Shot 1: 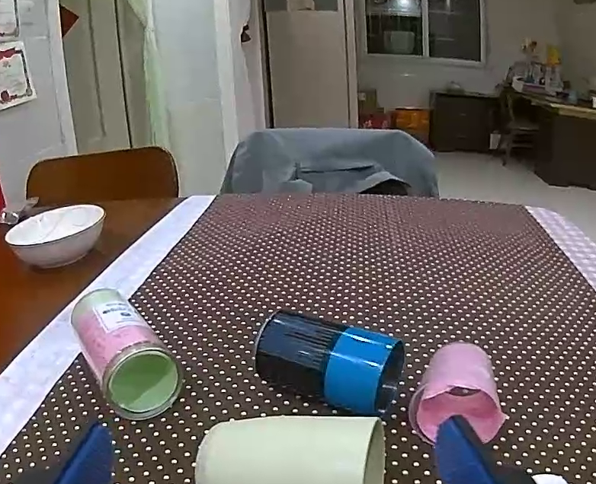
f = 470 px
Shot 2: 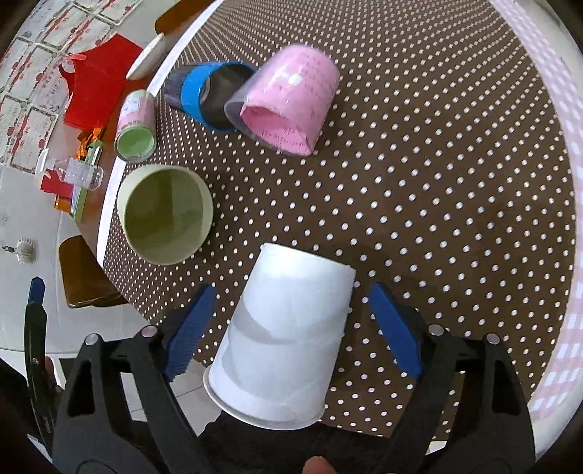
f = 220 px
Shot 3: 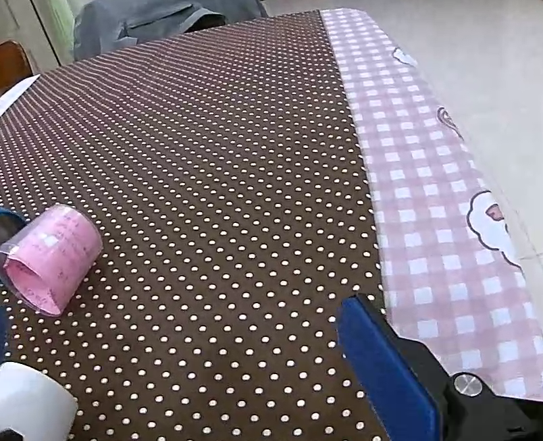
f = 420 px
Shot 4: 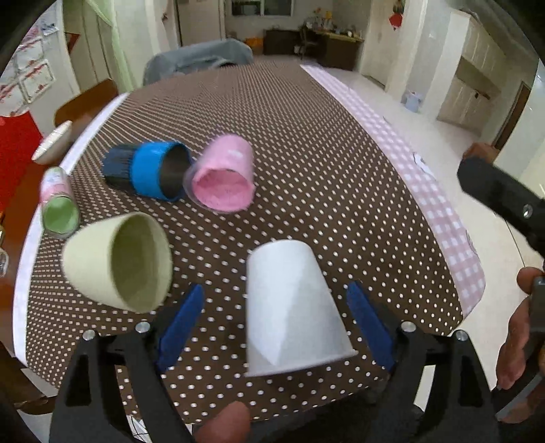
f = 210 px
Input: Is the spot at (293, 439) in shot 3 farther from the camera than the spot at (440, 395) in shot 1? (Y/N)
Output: N.
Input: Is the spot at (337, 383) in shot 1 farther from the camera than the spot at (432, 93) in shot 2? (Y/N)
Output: Y.
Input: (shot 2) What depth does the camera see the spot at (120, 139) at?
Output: Approximately 20.3 cm.
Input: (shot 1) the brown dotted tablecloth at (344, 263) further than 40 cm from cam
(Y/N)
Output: Y.
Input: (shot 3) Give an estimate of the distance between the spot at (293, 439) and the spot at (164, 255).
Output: Approximately 16.0 cm.
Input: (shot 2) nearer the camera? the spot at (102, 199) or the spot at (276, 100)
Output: The spot at (276, 100).
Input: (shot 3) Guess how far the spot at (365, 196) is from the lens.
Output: Approximately 29.8 cm.
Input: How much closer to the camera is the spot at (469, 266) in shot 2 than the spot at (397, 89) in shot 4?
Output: 194.1 cm.
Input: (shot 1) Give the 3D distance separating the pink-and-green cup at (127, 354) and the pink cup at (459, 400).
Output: Approximately 26.9 cm.
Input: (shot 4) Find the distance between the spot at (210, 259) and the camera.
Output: Approximately 19.3 cm.
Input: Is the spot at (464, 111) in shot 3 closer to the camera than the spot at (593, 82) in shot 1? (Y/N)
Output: Y.
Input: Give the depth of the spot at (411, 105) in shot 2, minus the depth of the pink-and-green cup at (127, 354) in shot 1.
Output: -23.5 cm.
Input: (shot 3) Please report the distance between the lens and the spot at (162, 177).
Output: Approximately 36.1 cm.
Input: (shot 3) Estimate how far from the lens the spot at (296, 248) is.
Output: Approximately 27.4 cm.
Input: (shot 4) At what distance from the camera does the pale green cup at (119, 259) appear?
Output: Approximately 17.4 cm.
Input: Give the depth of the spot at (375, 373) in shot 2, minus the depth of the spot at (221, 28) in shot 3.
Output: -57.1 cm.
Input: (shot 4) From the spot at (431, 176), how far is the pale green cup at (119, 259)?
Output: Approximately 45.5 cm.
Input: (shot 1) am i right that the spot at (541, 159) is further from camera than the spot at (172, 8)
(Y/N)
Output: Y.
